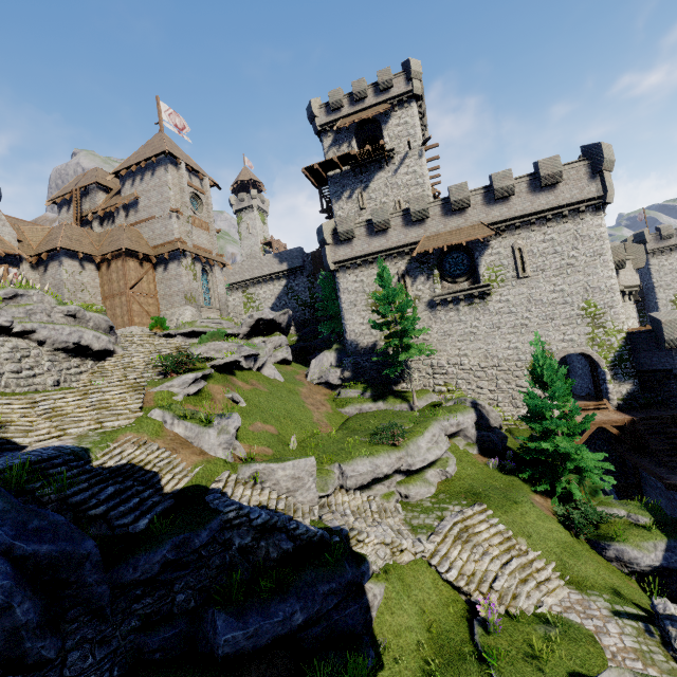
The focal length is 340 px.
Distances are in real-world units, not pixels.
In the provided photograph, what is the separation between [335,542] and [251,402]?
34.6 ft

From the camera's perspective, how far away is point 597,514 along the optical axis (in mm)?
14203

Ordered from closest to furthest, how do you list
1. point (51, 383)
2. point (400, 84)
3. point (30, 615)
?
point (30, 615) < point (51, 383) < point (400, 84)

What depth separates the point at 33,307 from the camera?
56.0ft

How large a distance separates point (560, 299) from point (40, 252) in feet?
128

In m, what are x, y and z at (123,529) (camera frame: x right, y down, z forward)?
(-5.37, 4.76, 8.44)

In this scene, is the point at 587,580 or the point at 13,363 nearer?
the point at 587,580

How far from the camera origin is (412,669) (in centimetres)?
962

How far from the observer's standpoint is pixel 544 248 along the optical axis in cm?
2417

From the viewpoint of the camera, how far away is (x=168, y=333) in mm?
27438

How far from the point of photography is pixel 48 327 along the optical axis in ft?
55.3

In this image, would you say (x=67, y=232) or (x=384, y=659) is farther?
(x=67, y=232)

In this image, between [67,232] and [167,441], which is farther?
[67,232]

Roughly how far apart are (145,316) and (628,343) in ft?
121

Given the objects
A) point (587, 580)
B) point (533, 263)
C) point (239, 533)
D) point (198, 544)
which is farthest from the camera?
point (533, 263)

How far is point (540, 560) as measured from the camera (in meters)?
13.0

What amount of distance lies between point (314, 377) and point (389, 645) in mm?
19953

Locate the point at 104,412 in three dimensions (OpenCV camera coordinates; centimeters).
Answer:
(-960, 301, 1387)

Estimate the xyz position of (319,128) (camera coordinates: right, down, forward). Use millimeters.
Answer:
(-1921, -21788, 35125)

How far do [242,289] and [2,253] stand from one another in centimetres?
2666

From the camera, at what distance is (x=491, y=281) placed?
2525cm

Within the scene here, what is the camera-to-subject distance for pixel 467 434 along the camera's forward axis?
20.0 meters

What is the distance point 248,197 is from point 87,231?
1887 inches
